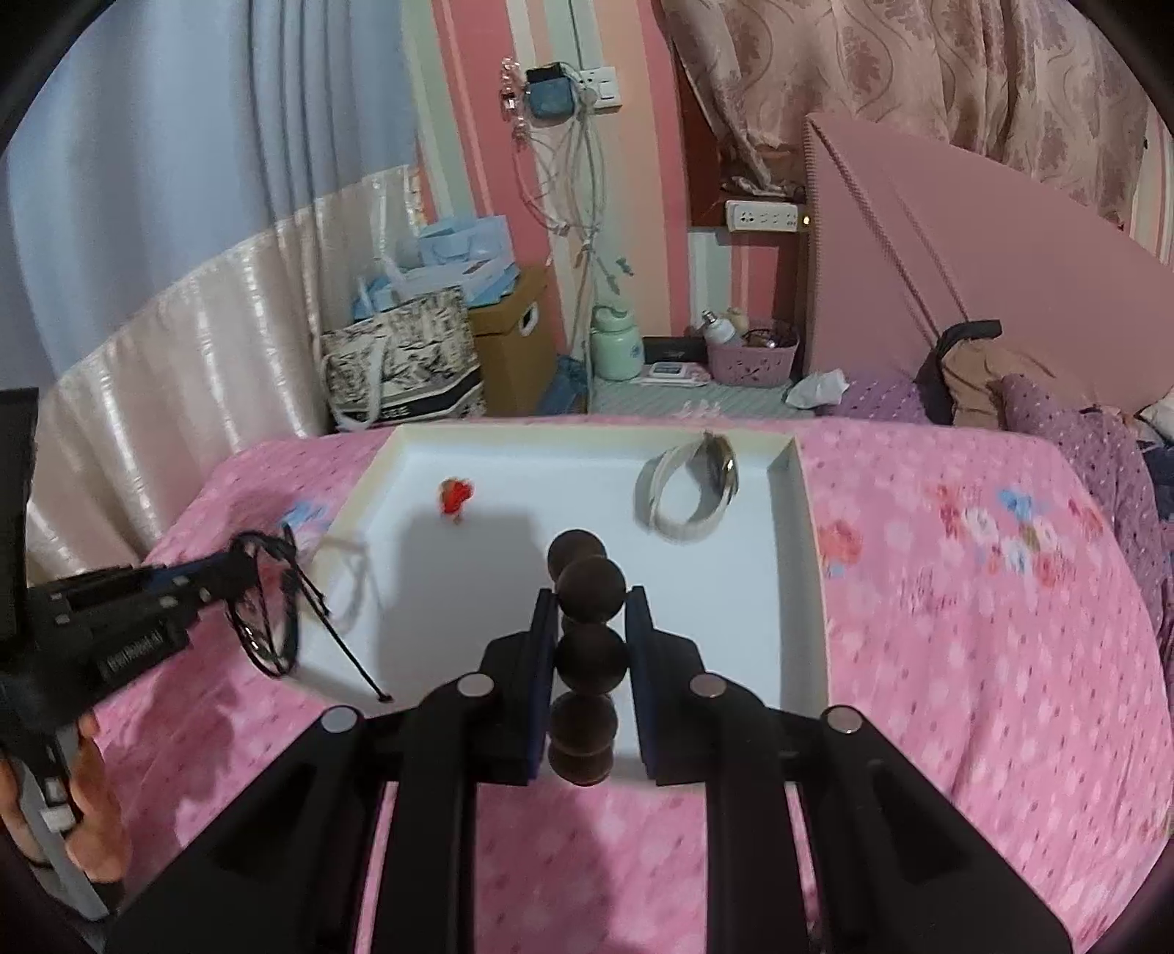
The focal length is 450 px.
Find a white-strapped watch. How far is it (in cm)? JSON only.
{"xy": [719, 452], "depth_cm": 29.2}
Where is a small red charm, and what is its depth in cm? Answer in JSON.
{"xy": [454, 492], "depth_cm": 33.5}
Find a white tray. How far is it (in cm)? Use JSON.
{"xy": [422, 588], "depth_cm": 29.3}
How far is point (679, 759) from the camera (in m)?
0.06
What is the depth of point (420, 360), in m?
0.62
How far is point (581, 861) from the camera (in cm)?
16.5
